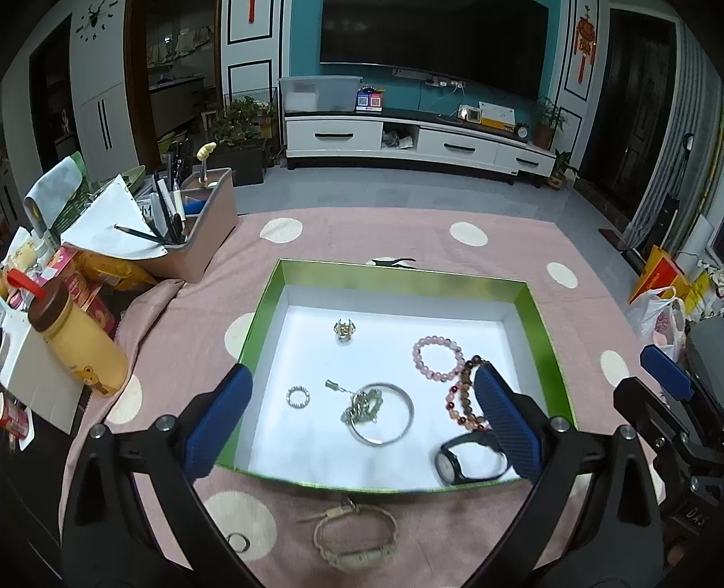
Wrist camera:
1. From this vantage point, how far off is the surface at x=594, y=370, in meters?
0.272 m
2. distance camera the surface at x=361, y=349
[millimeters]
292 mm
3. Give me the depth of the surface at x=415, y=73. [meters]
1.507 m
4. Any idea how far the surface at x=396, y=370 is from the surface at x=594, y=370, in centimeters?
28.9 cm
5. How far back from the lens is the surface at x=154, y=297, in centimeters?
29.1 cm
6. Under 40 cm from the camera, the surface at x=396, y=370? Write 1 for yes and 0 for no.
1
